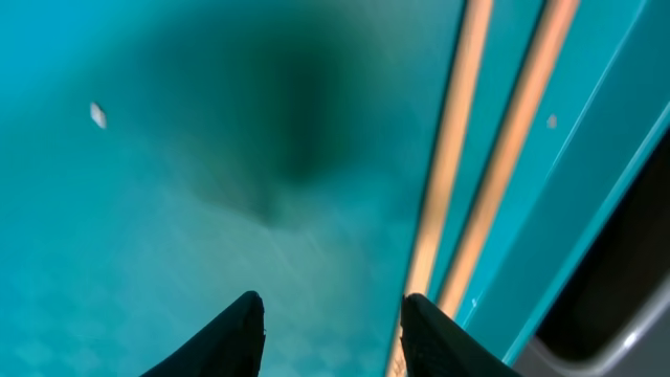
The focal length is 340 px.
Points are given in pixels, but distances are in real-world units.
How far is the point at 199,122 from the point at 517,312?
132mm

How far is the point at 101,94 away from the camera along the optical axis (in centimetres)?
9.9

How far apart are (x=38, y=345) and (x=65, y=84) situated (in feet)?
0.34

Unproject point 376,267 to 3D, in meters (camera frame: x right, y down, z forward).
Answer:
(0.017, 0.030, 0.128)

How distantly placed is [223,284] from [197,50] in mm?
80

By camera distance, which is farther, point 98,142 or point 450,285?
point 450,285

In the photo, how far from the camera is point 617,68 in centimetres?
10.6

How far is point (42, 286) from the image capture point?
0.12 metres

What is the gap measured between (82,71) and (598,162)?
0.16m

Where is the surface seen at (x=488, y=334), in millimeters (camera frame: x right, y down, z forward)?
(63, 60, 136)

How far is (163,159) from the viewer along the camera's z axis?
10.8cm

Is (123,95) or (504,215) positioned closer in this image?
(123,95)

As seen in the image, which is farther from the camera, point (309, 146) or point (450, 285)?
point (450, 285)

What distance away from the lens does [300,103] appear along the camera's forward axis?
0.10 metres

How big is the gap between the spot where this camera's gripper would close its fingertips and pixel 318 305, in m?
0.04

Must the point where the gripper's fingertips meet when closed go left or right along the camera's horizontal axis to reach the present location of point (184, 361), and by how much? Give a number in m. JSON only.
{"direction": "left", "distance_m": 0.025}

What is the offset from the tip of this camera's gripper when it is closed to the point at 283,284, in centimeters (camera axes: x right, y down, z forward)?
(-1.8, 0.2, 3.3)

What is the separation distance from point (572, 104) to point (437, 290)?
0.269 feet

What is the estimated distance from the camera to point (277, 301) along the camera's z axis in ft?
0.43

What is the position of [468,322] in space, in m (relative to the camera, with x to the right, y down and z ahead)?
(0.057, 0.056, 0.141)

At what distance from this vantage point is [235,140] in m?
0.11

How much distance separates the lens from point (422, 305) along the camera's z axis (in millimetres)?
82

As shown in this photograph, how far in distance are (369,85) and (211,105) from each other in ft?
0.16

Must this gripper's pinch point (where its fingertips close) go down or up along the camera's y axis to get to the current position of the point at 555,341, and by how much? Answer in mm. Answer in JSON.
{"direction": "down", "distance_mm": 26}

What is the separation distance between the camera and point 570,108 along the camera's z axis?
4.38 inches
